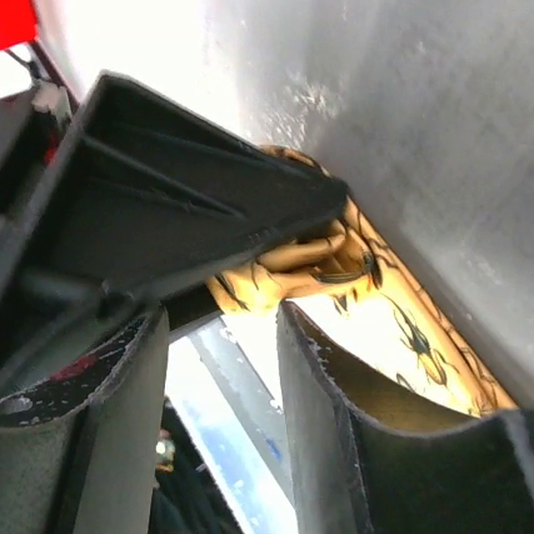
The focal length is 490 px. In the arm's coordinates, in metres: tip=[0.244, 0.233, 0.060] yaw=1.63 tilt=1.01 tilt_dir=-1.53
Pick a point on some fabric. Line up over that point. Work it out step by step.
Fabric: at (375, 305)
Where the gripper would land: (310, 265)
Error right in the image ≈ 0.021 m
Error up in the image ≈ -0.008 m
Image right, in the arm's axes = (cos(yaw), sin(yaw)) = (cos(1.63), sin(1.63)) = (-0.059, 0.998)
Image up, in the arm's axes = (-sin(yaw), cos(yaw)) = (-0.998, -0.059)
Move = error right * image right + error up * image up = 0.021 * (-0.059, 0.998) + (-0.008) * (-0.998, -0.059) = (0.007, 0.021) m
Goal = tip + move = (0.244, 0.233) + (0.007, 0.021) = (0.251, 0.254) m
Length of the move = sqrt(0.007^2 + 0.021^2) = 0.022 m
Lined up to begin with (within 0.02 m)? 0.022 >= 0.02, so no
